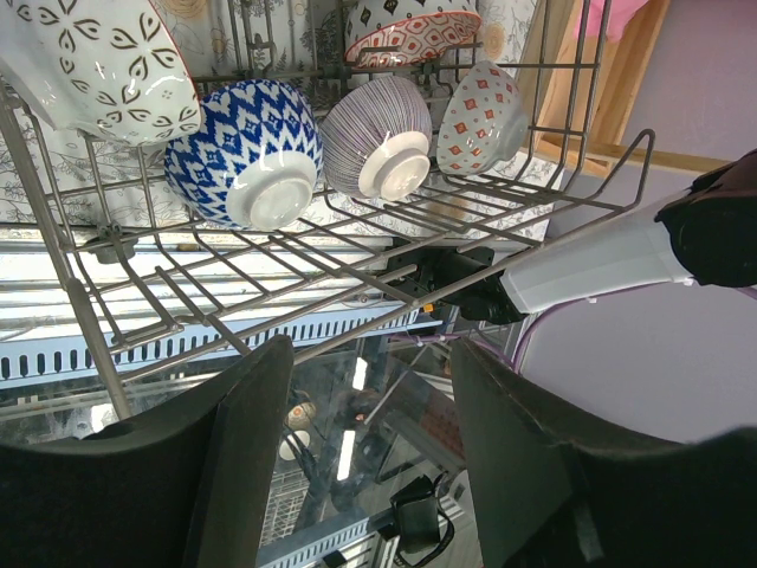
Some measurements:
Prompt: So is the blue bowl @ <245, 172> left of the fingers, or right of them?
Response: left

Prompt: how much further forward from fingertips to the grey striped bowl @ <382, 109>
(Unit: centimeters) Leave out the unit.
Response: 24.9

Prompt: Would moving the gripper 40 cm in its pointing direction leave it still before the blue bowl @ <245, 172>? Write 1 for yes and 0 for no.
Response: 0

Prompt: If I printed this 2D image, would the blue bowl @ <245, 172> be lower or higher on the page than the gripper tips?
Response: higher

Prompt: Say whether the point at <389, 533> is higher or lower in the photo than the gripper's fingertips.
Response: lower

